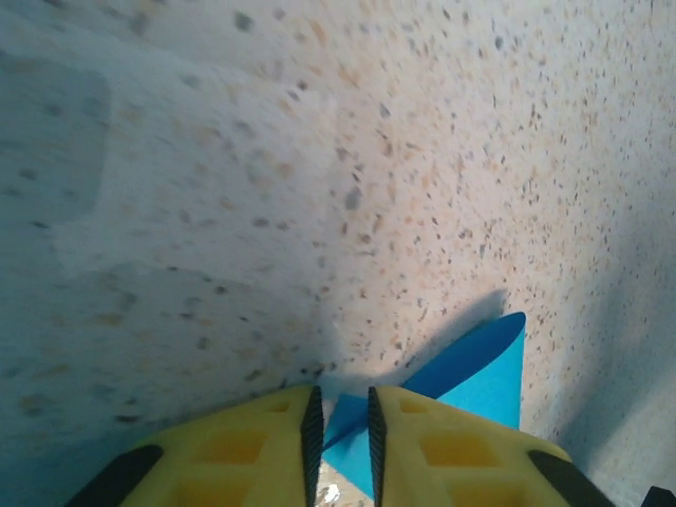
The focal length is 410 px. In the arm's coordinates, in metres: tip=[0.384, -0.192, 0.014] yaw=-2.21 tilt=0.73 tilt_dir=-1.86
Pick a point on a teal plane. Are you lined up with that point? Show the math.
Teal plane: at (465, 370)
Where the gripper would land if lowered straight down: (329, 393)
Gap right in the image ≈ 0.043 m
Gap up in the image ≈ -0.006 m, after correcting for the viewing angle (in raw pixels, the point is above the landing spot)
Image right, in the arm's axes = (cos(yaw), sin(yaw)) = (cos(-2.21), sin(-2.21)) = (-0.597, -0.803)
Image up, in the arm's axes = (-sin(yaw), cos(yaw)) = (0.803, -0.597)
Move = gap right × image right + gap up × image up = 0.043 × (-0.597, -0.803) + (-0.006) × (0.803, -0.597) = (-0.030, -0.031) m
Target = tip + move = (0.384, -0.192) + (-0.030, -0.031) = (0.354, -0.223) m
Length of the move = √((-0.030)² + (-0.031)²) = 0.043 m
Lined up (within 0.02 m)? 0.043 ≥ 0.02, so no
